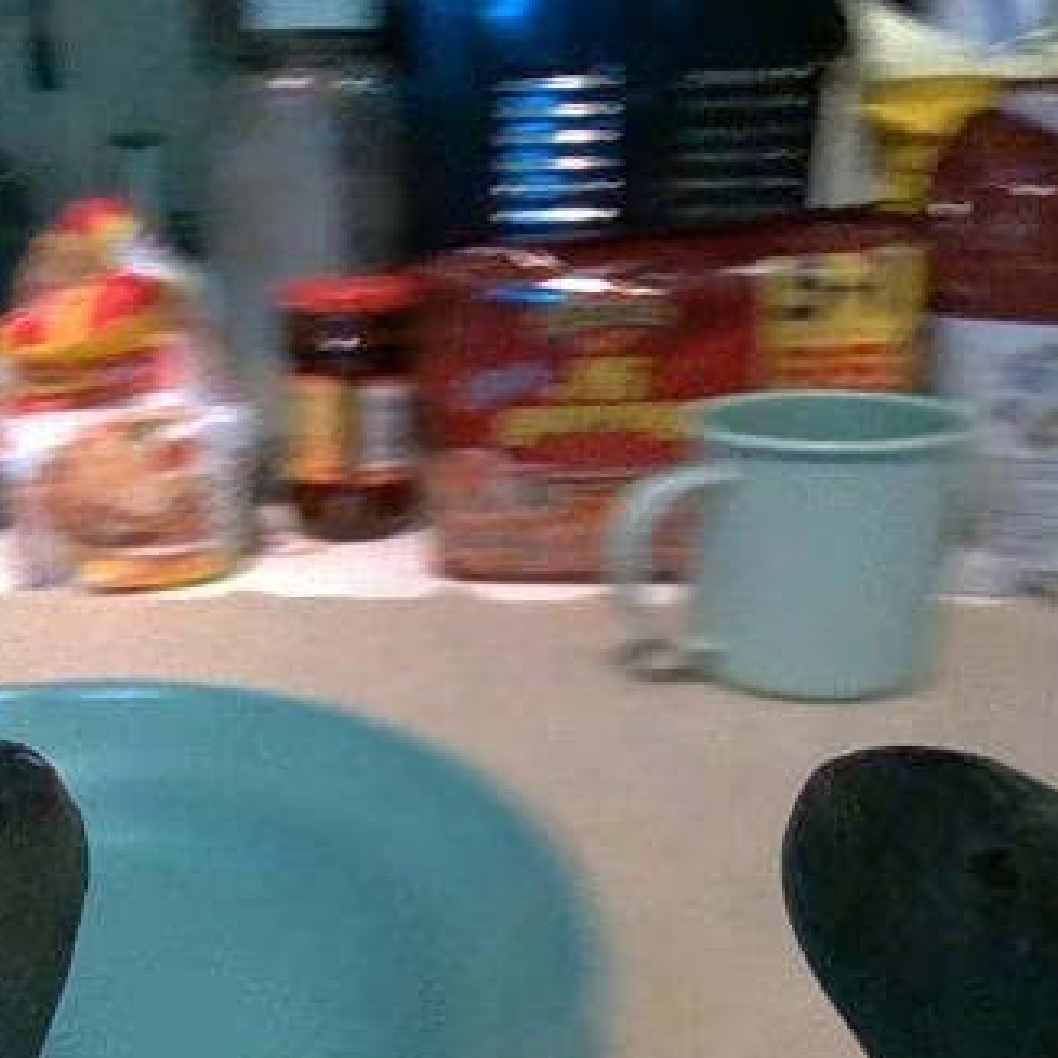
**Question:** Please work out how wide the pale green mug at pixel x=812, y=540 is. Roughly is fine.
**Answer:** 4 inches

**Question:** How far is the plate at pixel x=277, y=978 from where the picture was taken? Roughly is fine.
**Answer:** 10 inches

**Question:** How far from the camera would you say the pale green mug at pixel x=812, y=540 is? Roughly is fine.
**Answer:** 15 inches

